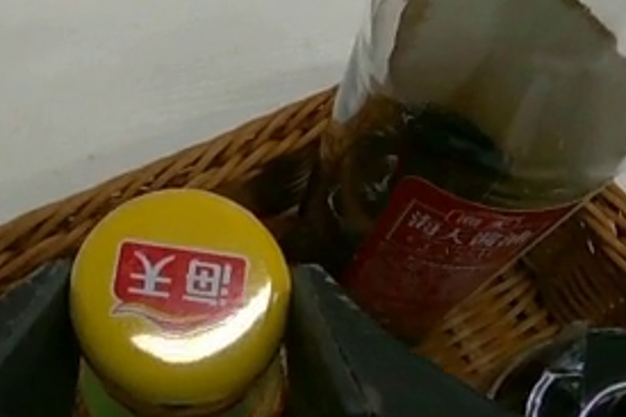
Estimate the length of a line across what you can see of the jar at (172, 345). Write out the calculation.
Actual span ≈ 2.8 cm
Edge pixels: (80, 345), (278, 345)
Span in pixels = 278 − 80 = 198 px
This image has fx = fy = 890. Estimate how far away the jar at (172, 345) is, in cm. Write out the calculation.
Depth = focal length × actual span ÷ span in pixels = 890 × 2.8 ÷ 198 = 12.6 cm
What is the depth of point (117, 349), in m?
0.124
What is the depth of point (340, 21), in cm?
38.9
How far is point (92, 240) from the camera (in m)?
0.134
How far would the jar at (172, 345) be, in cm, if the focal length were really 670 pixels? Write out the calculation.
Depth = focal length × actual span ÷ span in pixels = 670 × 2.8 ÷ 198 = 9.5 cm
